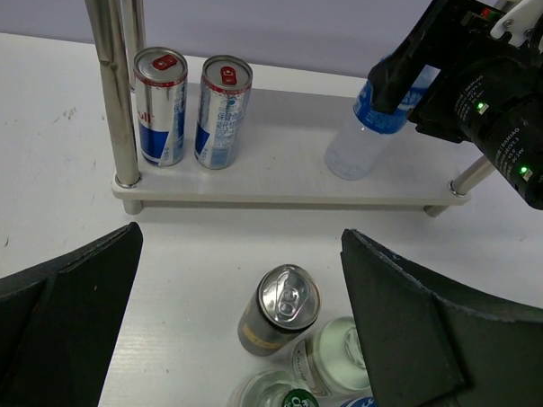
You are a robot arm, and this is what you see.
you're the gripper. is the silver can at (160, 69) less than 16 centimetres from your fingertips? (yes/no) No.
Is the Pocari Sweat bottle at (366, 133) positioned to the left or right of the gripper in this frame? Hmm, right.
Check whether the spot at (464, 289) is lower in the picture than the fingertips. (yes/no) Yes.
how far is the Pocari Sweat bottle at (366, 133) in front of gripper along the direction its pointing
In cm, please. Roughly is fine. 24 centimetres more.
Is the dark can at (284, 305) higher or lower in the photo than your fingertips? In the photo, the dark can at (284, 305) appears lower than the fingertips.
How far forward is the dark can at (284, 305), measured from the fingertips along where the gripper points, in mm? 31 millimetres.
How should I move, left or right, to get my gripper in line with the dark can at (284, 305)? Right!
